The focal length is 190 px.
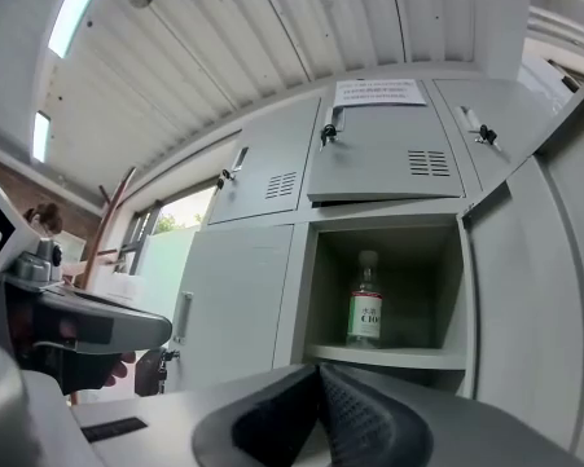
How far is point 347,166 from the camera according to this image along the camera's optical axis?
1.103 feet

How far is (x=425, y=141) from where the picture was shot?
30.9 centimetres

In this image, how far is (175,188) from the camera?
2558 mm

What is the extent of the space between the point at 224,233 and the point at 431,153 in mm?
442

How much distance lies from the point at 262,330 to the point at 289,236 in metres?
0.170

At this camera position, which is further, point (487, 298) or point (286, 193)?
point (286, 193)

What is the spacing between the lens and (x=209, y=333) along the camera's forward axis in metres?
0.330

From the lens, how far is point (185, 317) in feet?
1.203

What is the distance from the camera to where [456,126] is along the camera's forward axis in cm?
30.1

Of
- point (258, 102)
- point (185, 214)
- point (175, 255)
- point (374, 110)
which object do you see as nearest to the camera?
point (374, 110)

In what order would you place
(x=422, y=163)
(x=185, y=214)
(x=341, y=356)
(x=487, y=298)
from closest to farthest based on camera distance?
(x=487, y=298), (x=341, y=356), (x=422, y=163), (x=185, y=214)

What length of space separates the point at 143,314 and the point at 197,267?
0.282m

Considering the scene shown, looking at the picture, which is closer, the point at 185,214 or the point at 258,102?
the point at 258,102

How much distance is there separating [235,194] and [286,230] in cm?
21.9

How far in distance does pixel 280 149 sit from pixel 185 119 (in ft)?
6.820

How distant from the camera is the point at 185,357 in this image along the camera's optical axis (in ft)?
1.068

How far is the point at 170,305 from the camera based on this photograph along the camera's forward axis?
180.4 centimetres

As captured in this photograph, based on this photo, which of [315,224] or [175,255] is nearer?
[315,224]

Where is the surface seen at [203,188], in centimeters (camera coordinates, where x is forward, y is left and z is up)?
(236.2, 108.0, 57.2)

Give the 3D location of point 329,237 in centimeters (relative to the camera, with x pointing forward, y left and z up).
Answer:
(38.4, -7.4, -0.7)

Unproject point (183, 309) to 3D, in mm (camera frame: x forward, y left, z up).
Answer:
(378, 238, -155)

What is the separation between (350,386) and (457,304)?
1.092 ft

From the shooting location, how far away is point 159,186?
8.418 ft
